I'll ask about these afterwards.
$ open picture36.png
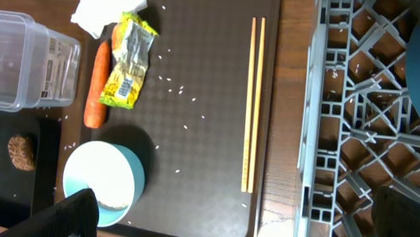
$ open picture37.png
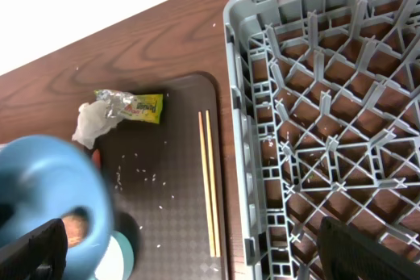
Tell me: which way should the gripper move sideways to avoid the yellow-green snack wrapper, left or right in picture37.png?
Right.
